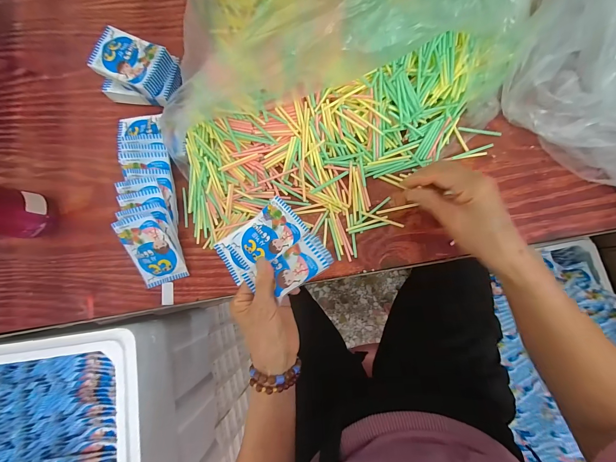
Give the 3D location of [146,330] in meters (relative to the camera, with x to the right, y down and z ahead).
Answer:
(-0.241, 0.149, 0.398)

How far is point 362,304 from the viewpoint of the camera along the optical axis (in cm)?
96.4

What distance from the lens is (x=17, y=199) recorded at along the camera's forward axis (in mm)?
365

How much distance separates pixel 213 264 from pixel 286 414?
212 millimetres

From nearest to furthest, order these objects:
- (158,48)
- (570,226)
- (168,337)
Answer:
(570,226), (158,48), (168,337)

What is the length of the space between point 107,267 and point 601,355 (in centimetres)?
60.8

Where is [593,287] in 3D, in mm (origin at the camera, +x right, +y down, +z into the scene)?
(721, 143, 675)

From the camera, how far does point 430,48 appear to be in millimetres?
343

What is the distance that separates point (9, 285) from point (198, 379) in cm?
33.5

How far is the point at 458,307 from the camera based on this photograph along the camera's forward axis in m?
0.459

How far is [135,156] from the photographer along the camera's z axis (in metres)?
0.380

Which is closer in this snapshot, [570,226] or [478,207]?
[478,207]

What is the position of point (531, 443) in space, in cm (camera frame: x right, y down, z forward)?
(53.3, 50.7, 63.7)

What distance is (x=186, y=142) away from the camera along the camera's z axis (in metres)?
0.387

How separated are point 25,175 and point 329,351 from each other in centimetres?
60.0

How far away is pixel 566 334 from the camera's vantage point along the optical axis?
0.263 m

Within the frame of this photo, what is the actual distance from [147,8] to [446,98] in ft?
1.699

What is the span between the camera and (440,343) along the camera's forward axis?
454 millimetres

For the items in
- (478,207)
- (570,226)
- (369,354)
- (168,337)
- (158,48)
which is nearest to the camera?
(478,207)

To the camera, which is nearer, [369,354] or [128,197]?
[128,197]

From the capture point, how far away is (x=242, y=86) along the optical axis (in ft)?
1.179

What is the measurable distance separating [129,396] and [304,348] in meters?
0.273

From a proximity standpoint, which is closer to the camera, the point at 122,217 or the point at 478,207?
the point at 478,207
